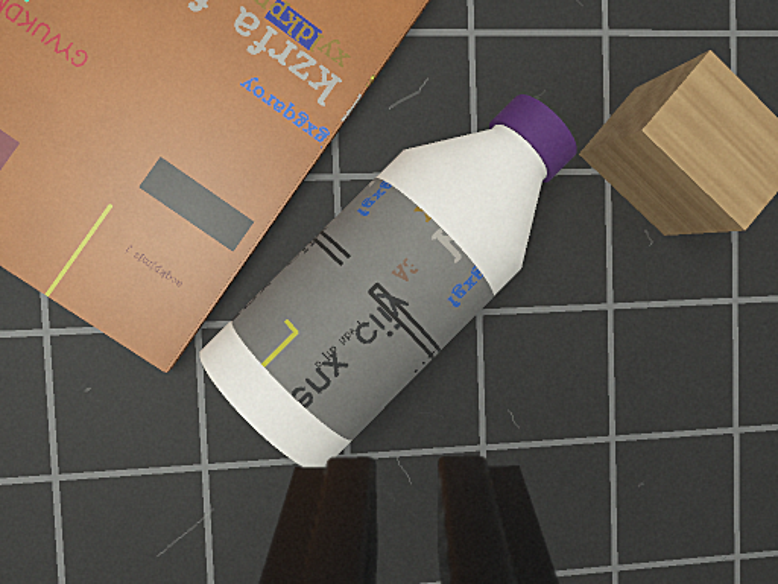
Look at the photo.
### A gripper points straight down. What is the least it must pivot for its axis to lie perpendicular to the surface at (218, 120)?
0 deg

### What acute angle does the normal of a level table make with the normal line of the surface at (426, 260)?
0 deg

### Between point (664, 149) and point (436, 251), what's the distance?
3.4 inches

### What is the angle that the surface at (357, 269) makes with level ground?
26 deg

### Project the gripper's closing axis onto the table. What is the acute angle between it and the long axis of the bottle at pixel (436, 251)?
44 deg

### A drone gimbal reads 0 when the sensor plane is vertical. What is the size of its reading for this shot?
82 deg

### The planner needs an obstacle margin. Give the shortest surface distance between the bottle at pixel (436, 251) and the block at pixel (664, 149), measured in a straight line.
0.6 inches

